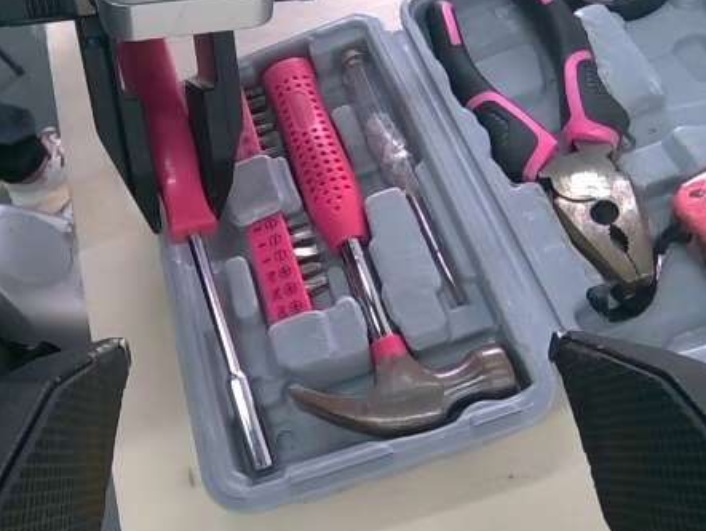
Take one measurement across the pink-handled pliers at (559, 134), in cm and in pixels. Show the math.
Actual size: about 4.8 cm
Endpoints: (500, 165), (619, 104)
Size in pixels = sqrt((619 - 500)^2 + (165 - 104)^2) = 134 px
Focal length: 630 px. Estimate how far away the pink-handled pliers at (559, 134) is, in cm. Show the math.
Depth = focal length * actual size / size in pixels = 630 * 4.8 / 134 = 22.6 cm
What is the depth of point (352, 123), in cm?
26.5
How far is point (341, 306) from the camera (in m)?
0.22
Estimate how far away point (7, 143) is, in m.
1.05
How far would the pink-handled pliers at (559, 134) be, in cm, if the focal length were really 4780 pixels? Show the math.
Depth = focal length * actual size / size in pixels = 4780 * 4.8 / 134 = 171.2 cm
